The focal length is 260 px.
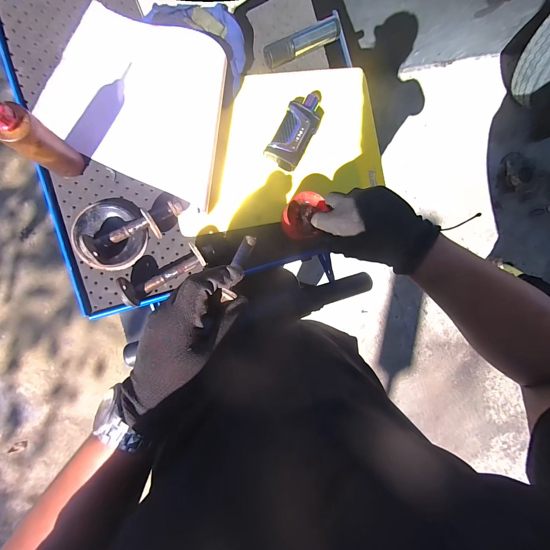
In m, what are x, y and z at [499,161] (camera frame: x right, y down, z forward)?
(1.247, -0.631, 1.466)

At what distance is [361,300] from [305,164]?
112.6cm

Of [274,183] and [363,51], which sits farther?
[363,51]

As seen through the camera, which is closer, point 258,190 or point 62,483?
point 62,483

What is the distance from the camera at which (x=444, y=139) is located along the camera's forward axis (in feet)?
5.005

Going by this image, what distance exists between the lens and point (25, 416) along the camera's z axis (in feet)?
3.907

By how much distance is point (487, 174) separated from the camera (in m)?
1.503

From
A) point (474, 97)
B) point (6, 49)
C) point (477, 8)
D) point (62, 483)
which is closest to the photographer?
point (62, 483)

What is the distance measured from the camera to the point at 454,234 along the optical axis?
1.488 meters

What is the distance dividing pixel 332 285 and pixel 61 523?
42.1 centimetres

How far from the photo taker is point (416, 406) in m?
1.431

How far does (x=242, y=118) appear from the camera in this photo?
0.414 m

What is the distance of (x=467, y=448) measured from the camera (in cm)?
146.8

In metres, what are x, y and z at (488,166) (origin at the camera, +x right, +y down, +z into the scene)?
(1.221, -0.623, 1.511)

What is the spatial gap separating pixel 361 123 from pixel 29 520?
0.627 m

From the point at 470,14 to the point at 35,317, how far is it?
8.238ft

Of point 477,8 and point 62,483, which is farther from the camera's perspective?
point 477,8

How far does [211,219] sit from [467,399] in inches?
69.41

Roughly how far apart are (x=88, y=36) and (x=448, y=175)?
66.81 inches

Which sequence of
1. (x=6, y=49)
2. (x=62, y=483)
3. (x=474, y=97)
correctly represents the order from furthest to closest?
(x=474, y=97) → (x=6, y=49) → (x=62, y=483)

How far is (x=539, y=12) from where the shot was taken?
1.326 meters

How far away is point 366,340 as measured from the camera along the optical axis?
1428 mm

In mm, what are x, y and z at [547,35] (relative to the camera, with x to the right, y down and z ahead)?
(1292, -1136, 1250)
